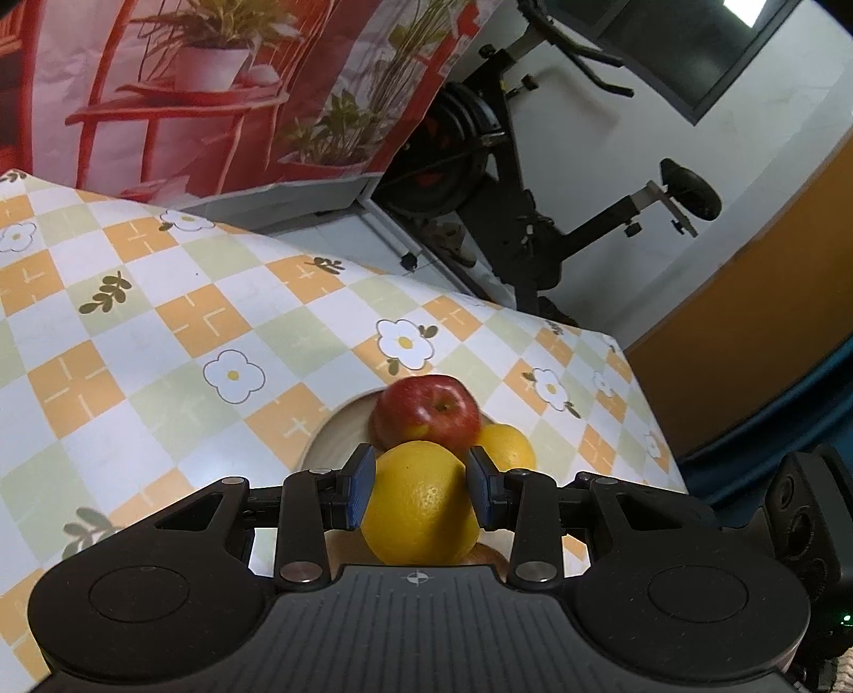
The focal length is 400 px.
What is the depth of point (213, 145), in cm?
61.3
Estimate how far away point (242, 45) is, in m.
0.467
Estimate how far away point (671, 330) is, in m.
0.747
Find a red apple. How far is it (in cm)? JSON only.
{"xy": [419, 408], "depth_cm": 24.0}
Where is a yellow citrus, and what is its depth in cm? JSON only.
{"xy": [419, 516], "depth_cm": 14.2}
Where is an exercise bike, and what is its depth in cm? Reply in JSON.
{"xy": [440, 174], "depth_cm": 118.8}
